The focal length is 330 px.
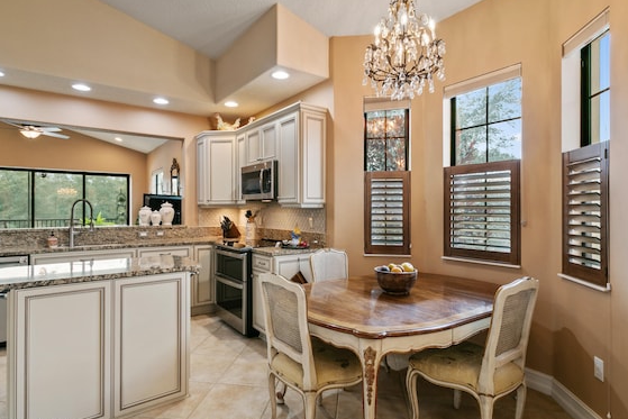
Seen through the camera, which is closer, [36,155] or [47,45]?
[47,45]

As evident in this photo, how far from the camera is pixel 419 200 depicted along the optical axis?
11.1 feet

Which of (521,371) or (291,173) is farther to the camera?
(291,173)

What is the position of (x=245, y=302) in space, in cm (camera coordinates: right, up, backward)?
(-74, -100, -358)

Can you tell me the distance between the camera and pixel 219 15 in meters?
3.54

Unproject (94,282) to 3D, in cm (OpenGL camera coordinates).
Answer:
(-135, -45, -202)

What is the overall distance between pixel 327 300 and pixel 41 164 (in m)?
5.94

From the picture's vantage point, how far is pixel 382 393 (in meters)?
2.55

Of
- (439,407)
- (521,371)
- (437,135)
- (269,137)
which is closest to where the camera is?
(521,371)

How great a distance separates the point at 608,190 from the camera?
6.66 feet

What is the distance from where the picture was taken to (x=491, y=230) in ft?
9.49

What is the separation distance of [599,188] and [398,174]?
1.66 meters

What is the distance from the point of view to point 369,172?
11.7 feet

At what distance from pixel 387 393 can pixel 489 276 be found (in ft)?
4.29

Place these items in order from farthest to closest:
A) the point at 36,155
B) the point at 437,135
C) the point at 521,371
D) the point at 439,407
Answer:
the point at 36,155
the point at 437,135
the point at 439,407
the point at 521,371

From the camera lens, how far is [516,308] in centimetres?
184

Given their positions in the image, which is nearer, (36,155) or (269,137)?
(269,137)

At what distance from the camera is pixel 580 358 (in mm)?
2279

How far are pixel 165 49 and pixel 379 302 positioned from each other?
12.9 ft

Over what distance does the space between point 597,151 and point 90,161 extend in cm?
733

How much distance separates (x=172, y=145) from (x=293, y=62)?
9.43 ft

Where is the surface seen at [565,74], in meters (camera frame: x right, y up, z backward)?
(1.80, 0.97, -2.44)

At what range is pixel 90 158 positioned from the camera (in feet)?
20.5
